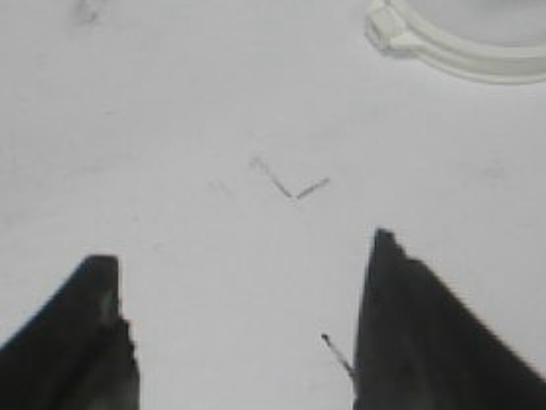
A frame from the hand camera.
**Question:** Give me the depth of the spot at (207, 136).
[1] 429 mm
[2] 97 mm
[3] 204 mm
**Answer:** [1] 429 mm

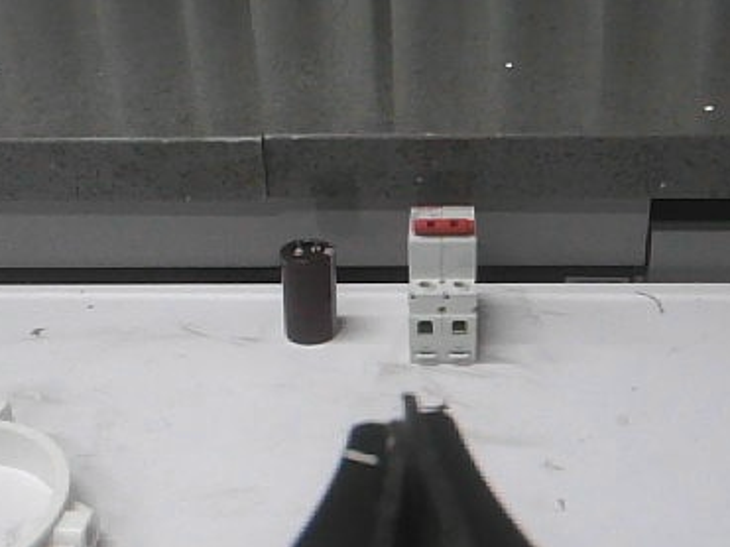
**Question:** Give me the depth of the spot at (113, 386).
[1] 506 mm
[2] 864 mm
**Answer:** [1] 506 mm

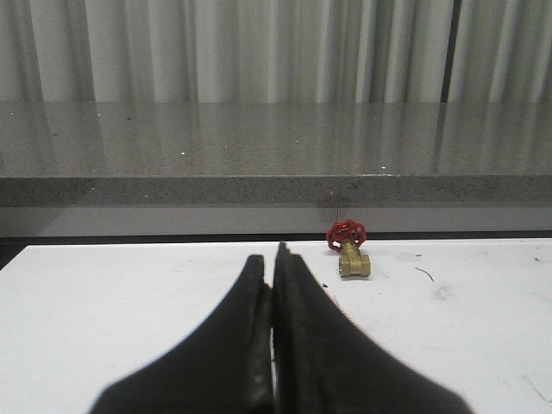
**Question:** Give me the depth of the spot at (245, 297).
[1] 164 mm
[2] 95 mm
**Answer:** [2] 95 mm

